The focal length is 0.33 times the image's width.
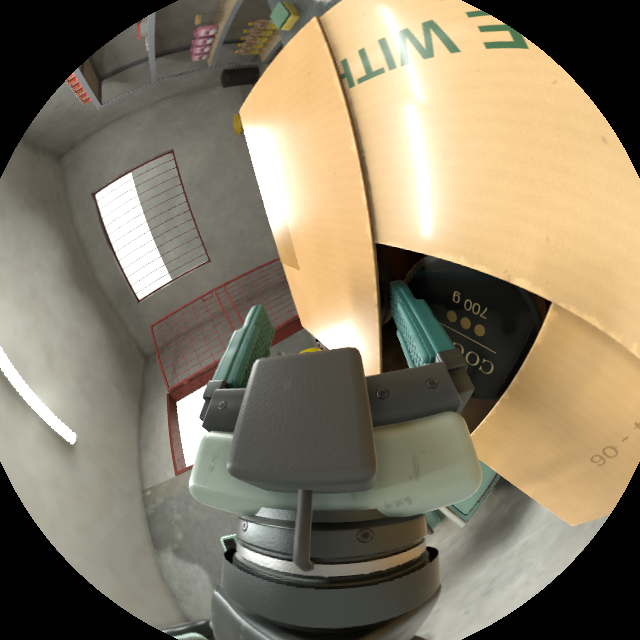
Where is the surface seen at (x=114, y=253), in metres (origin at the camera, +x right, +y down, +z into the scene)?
(-2.481, -0.803, 1.584)

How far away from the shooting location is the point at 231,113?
1557 mm

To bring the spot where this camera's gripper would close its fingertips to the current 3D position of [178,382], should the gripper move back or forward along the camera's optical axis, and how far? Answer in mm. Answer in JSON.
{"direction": "forward", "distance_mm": 1516}

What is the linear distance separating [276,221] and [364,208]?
0.133 meters

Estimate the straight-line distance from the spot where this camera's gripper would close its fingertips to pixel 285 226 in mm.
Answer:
100

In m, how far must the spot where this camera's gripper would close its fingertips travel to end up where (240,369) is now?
0.080

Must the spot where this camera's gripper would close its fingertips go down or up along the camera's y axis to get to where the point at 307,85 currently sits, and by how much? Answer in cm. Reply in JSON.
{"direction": "up", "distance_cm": 13.1}

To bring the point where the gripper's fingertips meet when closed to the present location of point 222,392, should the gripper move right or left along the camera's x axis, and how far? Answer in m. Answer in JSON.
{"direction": "left", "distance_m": 0.048}

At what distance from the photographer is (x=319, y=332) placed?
10.34 inches

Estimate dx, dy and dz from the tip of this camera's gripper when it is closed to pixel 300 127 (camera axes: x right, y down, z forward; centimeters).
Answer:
(-1.9, -11.9, -6.0)

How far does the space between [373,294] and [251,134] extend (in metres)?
0.202

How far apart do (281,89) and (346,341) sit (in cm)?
23.0

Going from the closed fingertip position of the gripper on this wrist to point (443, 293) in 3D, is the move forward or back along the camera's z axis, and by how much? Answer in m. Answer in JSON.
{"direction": "back", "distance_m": 0.036}

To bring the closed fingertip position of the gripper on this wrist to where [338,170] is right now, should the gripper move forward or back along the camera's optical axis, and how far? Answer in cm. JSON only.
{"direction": "back", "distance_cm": 5.8}

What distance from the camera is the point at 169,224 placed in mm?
3077

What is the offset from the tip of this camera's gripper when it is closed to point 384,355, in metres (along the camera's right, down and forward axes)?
(0.065, 0.048, 0.066)

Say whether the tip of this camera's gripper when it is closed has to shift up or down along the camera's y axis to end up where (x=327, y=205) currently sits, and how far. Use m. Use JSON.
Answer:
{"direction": "up", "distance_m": 0.067}

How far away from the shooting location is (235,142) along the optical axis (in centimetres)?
181.0

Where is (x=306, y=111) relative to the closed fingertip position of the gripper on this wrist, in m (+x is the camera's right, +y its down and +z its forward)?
(-0.015, -0.121, -0.073)

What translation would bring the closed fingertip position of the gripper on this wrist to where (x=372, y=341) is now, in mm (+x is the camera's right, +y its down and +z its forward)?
(36, 26, 8)
